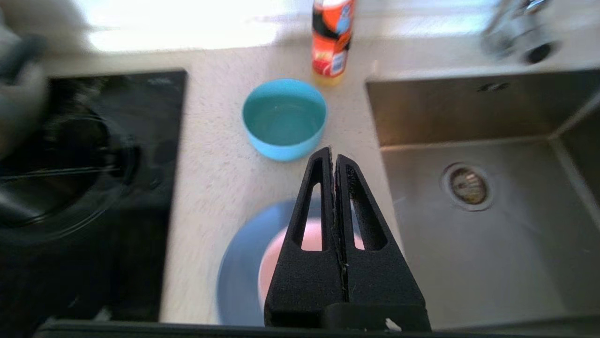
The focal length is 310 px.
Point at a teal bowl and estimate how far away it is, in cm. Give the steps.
Pixel: (284, 118)
Opposite edges: (242, 120), (326, 120)
Apparent size = 326 - 242 = 84 px
Real size: about 11.2 cm
Depth = focal length * real size / apparent size = 310 * 11.2 / 84 = 41.3 cm
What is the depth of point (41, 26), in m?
0.479
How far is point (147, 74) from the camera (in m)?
0.486
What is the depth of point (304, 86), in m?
0.425
